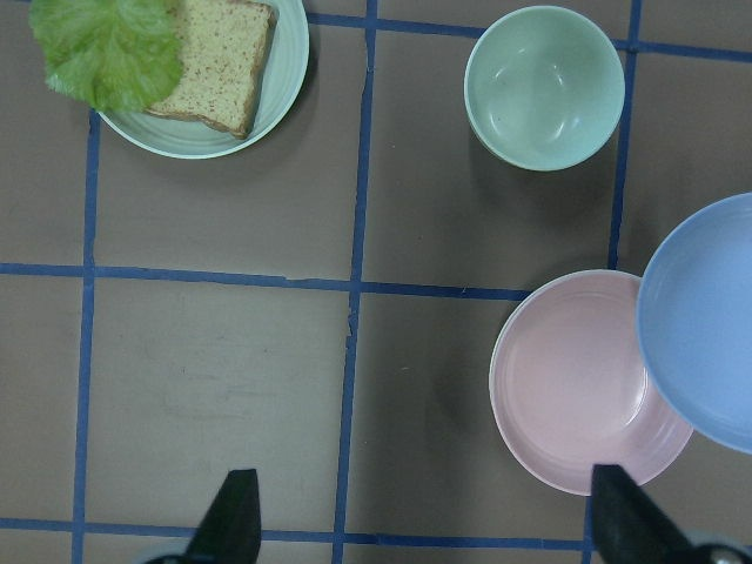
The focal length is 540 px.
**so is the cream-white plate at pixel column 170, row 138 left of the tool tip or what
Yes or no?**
Yes

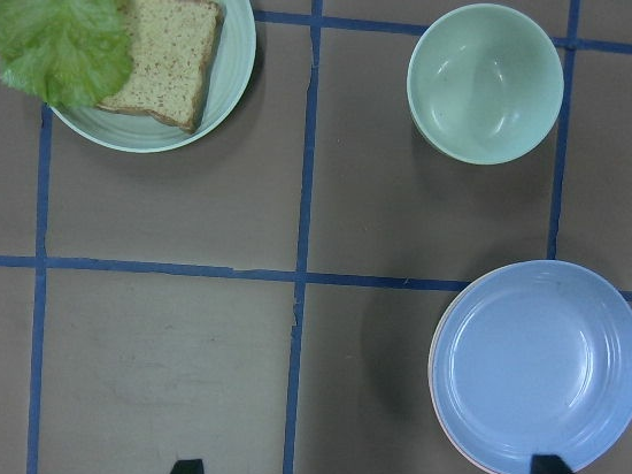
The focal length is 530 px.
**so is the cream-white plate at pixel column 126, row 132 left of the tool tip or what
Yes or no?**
Yes

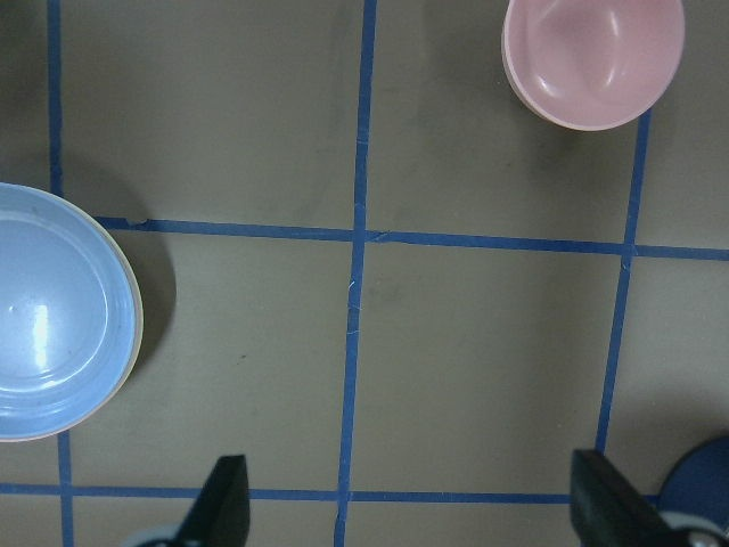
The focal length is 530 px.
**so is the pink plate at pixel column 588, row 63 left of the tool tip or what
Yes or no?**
No

